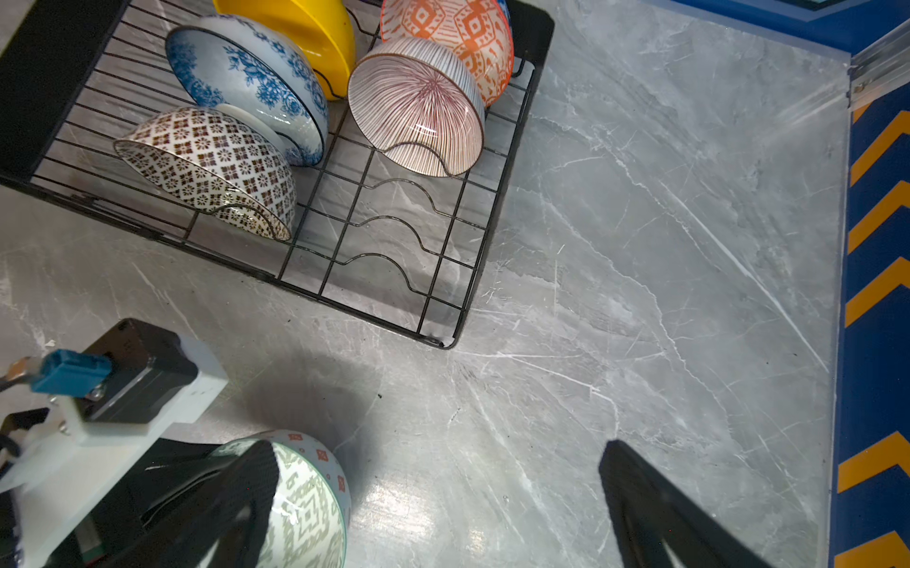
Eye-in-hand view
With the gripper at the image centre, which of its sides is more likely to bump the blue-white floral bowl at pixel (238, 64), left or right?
Left

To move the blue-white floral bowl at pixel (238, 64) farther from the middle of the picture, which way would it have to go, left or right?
Left

